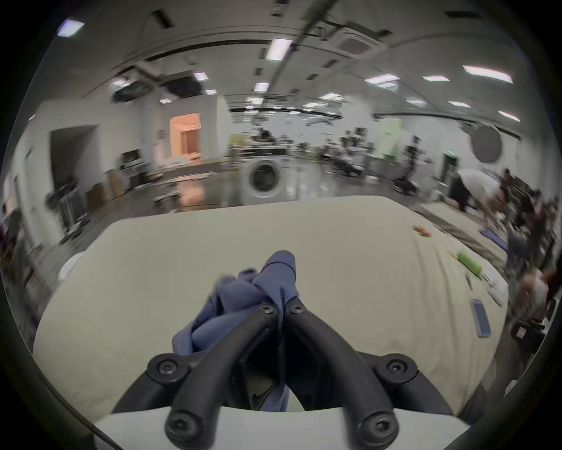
1. Pixel <320, 297> vs pixel <164, 174>, which is nearer the lens?
pixel <320, 297>
2. Next: depth of pixel <140, 176> minus depth of pixel <356, 234>.
3.42 m
3. which is nearer, pixel <194, 144> or pixel <285, 178>
pixel <285, 178>
4. Quick one: depth of pixel <240, 164>?
1.85 m
5. What's the as-the-crow-flies distance from pixel <320, 297> to pixel <240, 164>?
1.81 m
